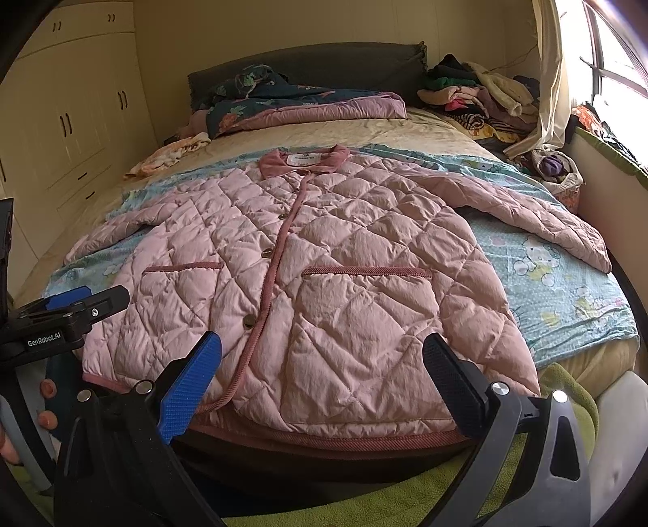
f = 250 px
point (291,341) distance from viewpoint (cm) = 21
point (224,211) depth estimate (cm) = 41
estimated depth of point (389,241) (cm) = 29
